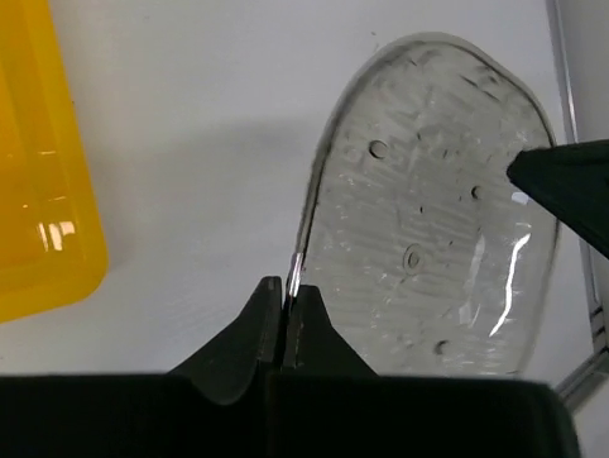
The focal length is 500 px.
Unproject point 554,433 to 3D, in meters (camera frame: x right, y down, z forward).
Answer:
(0.016, 0.013, 0.032)

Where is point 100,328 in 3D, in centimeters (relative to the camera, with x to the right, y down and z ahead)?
(-11.5, 5.6, 27.9)

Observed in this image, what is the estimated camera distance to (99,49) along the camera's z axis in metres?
0.28

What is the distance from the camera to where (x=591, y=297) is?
638 mm

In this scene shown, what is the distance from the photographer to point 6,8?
234mm

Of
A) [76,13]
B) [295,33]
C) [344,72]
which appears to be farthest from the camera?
[344,72]

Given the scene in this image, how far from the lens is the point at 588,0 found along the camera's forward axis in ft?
2.04

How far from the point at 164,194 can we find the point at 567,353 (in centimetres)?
52.6

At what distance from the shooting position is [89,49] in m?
0.28

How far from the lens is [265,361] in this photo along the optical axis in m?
0.09

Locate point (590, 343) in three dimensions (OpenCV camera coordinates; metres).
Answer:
(0.369, 0.148, 0.628)

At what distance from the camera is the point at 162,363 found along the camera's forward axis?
0.30 metres

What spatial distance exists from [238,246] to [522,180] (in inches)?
7.41

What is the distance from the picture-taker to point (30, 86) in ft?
0.71

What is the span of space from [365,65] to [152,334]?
0.858ft

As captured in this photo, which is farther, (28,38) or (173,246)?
(173,246)

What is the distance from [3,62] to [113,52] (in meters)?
0.06

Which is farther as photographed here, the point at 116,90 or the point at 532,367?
the point at 532,367

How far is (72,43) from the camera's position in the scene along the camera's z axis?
27.4 centimetres

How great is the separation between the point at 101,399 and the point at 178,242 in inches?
11.07

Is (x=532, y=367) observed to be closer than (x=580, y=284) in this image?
Yes

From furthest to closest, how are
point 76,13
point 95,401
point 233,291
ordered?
point 233,291
point 76,13
point 95,401

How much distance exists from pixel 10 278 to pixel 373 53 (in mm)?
309
